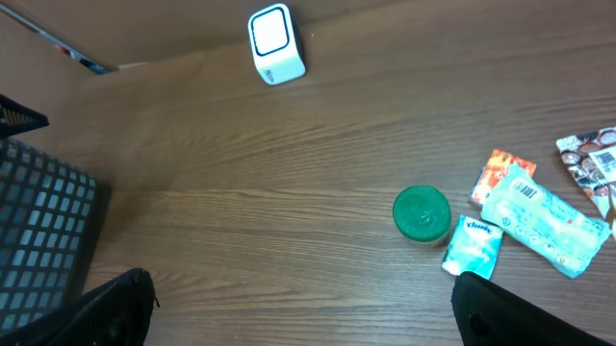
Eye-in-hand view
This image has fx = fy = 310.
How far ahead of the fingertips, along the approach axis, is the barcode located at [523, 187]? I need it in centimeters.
Still 25.4 cm.
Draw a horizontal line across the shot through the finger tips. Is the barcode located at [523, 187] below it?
No.
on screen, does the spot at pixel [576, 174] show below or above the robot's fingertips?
The spot at pixel [576, 174] appears above the robot's fingertips in the photo.
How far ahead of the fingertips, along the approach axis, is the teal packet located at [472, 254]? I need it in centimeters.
Still 23.2 cm.
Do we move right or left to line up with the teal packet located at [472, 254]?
For the teal packet located at [472, 254], it's right.
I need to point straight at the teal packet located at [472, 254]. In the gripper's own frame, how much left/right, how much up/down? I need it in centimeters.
Shift 20.2 cm to the right and 17.7 cm down.
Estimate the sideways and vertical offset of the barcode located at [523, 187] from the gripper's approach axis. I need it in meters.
In gripper coordinates, pointing the fingers straight at the barcode located at [523, 187] calls for a shift of 0.255 m to the right and 0.098 m down.
